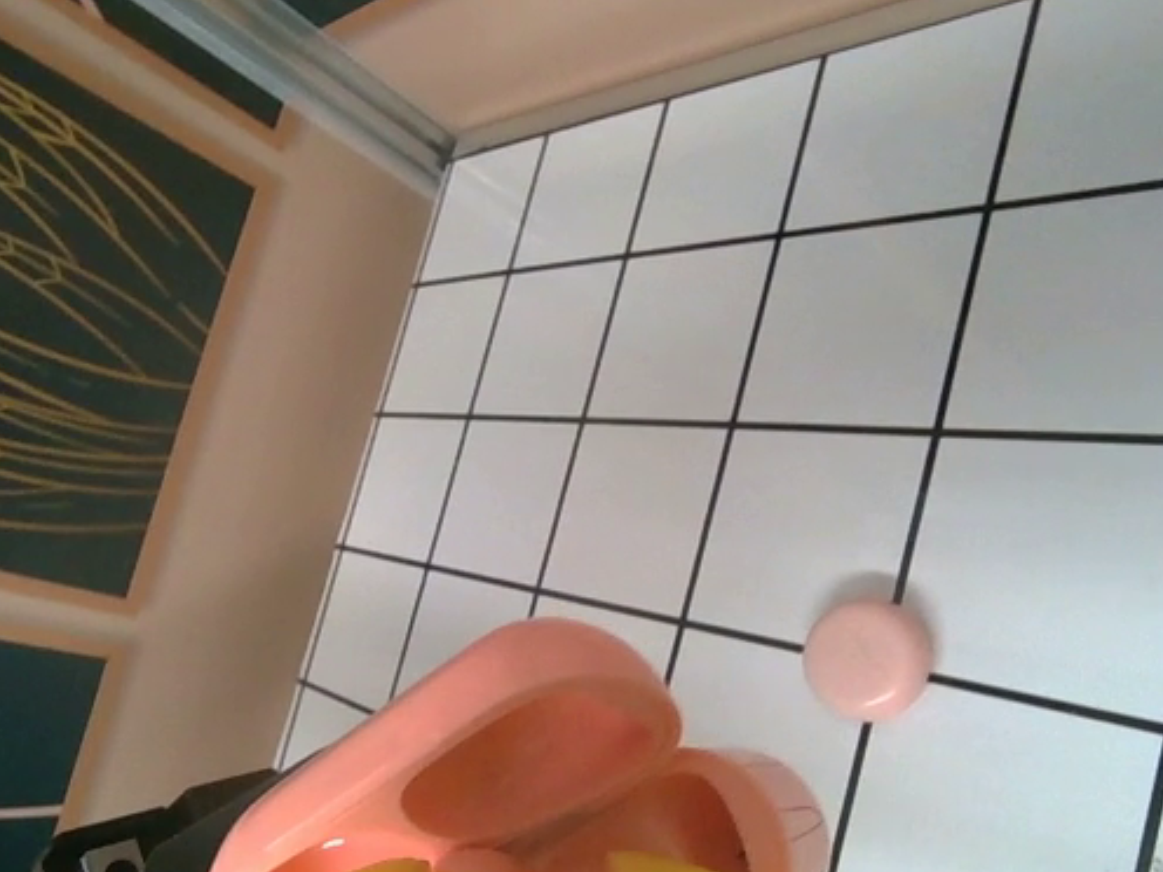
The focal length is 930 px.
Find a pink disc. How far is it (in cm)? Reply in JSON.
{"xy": [868, 655], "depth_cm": 36.2}
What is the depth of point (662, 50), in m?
0.553
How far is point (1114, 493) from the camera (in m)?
0.332
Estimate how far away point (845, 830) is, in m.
0.370
